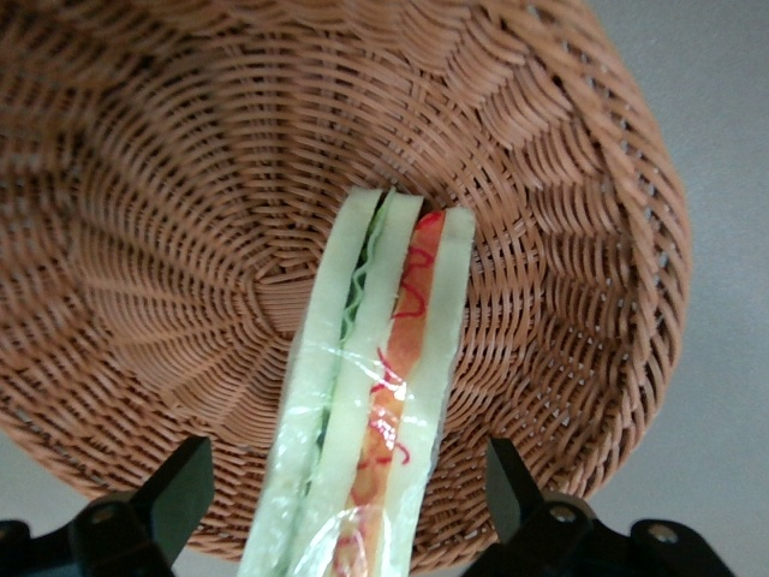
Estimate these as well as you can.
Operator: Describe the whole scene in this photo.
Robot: A wrapped toy-like sandwich with pale bread, a green wavy layer and an orange filling with red squiggles lies in a round brown wicker basket. The basket sits on a plain grey surface. Two dark gripper fingers reach in from the bottom of the view.
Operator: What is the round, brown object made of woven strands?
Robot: A wicker basket
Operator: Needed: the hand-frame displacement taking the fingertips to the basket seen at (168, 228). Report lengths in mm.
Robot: Left 82 millimeters; up 74 millimeters; forward 50 millimeters
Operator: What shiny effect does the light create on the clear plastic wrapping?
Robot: White glare and reflections
